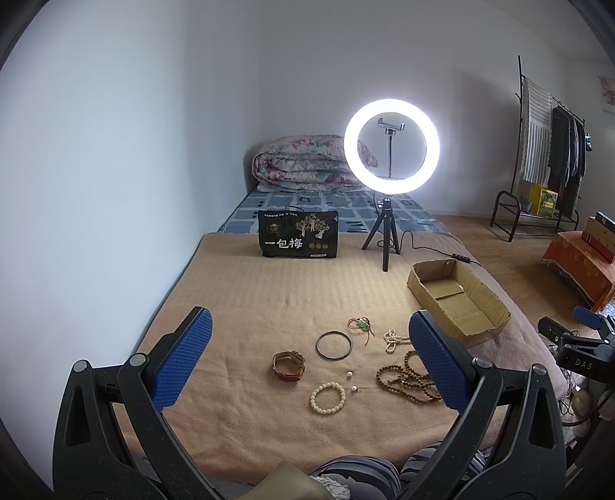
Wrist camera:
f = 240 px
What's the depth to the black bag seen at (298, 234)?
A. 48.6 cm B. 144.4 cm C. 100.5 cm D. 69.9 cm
D. 69.9 cm
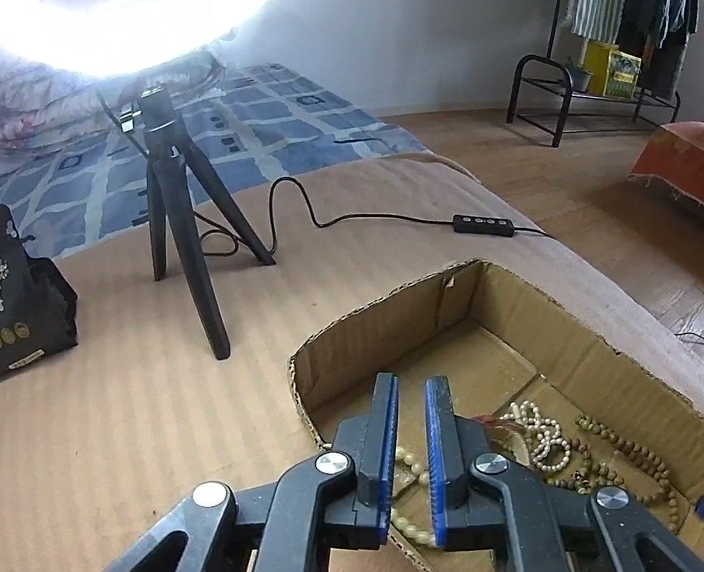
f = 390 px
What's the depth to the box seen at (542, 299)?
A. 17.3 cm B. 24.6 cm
B. 24.6 cm
